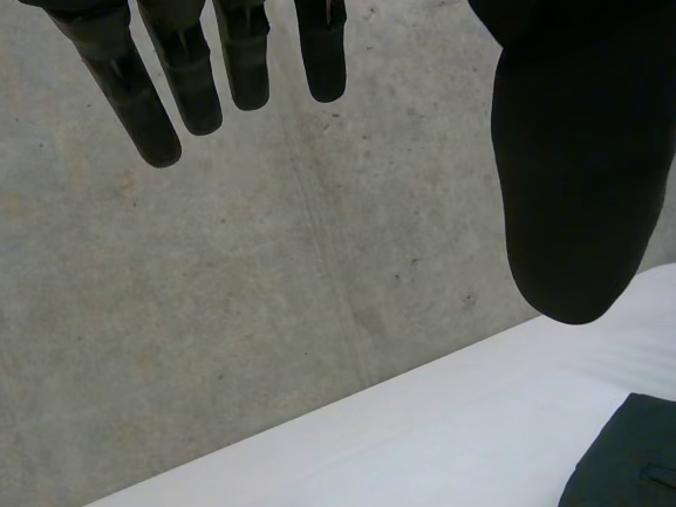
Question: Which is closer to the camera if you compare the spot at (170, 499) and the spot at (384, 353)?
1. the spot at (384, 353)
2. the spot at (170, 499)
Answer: 2

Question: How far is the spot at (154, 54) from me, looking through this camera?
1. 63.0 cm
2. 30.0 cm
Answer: 1

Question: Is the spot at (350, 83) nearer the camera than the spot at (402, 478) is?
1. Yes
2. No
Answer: 2

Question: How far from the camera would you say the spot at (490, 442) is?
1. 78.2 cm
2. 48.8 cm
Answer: 2

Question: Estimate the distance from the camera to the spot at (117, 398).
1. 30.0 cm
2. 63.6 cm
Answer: 2

